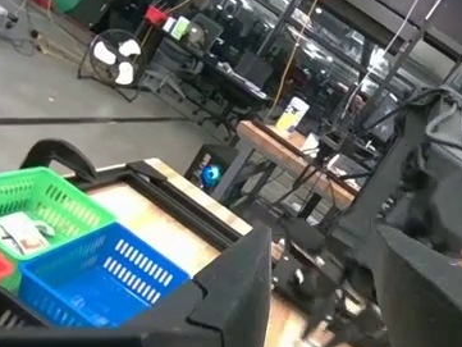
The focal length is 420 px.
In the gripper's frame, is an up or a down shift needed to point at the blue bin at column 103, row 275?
Down
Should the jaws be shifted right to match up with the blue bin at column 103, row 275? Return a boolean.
False
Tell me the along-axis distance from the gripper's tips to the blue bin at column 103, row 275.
Approx. 31.0 cm
